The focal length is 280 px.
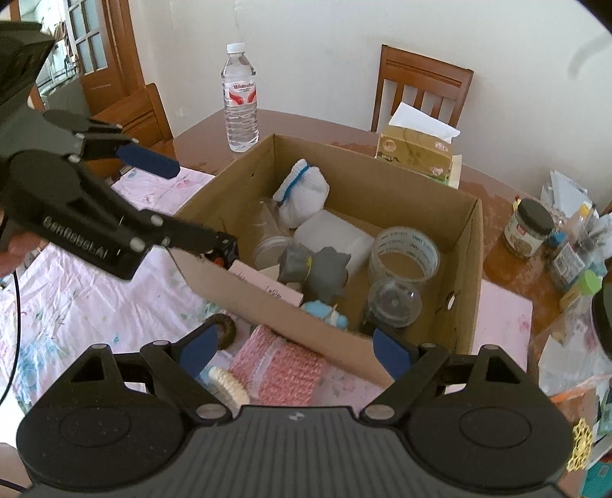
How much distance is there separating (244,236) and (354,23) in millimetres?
1115

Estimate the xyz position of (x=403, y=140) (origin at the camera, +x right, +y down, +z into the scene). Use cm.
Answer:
(18.1, -20.5, 42.3)

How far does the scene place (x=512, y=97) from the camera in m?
0.732

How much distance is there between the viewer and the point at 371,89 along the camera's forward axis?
3.489ft

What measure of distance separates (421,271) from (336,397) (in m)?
0.193

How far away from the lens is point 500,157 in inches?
37.08

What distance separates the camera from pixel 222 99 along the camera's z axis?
147.7 centimetres

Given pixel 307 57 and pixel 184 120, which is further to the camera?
pixel 184 120

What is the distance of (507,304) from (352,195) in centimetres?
27.1

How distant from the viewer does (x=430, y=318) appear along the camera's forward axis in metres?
0.307

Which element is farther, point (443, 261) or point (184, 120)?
point (184, 120)

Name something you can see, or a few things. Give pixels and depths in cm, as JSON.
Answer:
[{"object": "cardboard box", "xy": [468, 245], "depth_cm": 27.5}, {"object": "tape roll", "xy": [403, 255], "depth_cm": 36.0}]

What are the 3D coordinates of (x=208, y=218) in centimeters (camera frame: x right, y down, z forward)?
(-9.9, -5.1, 31.1)

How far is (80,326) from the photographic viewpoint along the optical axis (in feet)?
0.965

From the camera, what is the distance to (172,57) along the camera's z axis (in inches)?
53.15

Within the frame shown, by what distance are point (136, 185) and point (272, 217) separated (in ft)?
0.970

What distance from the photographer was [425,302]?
32.1 cm

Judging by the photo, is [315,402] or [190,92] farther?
[190,92]
